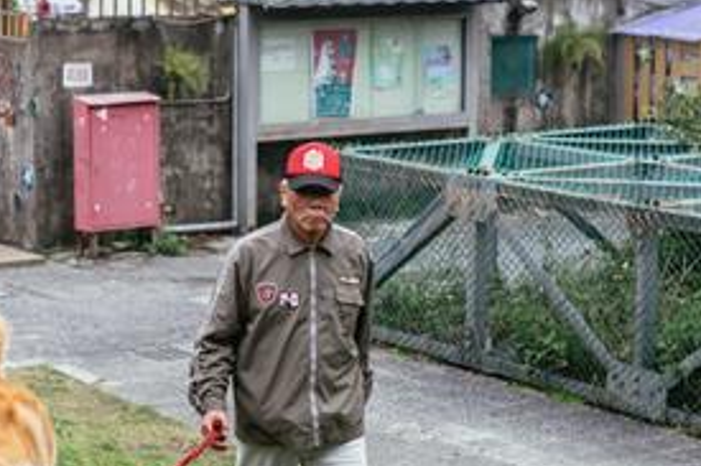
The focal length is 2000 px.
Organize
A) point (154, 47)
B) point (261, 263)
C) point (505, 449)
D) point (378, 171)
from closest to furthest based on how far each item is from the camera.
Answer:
point (261, 263) < point (505, 449) < point (378, 171) < point (154, 47)

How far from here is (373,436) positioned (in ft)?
45.8

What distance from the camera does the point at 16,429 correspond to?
7.90 metres

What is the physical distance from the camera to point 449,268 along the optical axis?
53.5 ft

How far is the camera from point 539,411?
1459 centimetres

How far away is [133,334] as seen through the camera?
17.3m

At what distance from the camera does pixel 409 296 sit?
54.8ft

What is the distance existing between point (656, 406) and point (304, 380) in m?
6.79

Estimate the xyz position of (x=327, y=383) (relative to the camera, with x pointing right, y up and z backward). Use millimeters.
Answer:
(-90, -582, -7802)

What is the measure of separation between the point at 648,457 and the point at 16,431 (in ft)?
21.2

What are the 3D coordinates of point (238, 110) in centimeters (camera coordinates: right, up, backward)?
(-123, 134, -2188)

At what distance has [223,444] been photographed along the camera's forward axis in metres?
7.69

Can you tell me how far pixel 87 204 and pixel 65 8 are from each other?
2.25 m

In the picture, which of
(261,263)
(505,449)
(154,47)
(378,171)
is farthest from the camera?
(154,47)

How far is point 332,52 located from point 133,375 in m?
7.56

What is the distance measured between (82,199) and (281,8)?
3.05 m

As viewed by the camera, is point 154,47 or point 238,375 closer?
point 238,375

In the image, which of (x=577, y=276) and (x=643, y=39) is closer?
(x=577, y=276)

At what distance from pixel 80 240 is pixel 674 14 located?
866cm

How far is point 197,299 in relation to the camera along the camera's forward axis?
18869 millimetres

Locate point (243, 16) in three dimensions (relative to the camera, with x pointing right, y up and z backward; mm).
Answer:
(-1164, 2358, -21674)

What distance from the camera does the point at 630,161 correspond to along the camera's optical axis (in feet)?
54.8

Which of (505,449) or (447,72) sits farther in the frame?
(447,72)
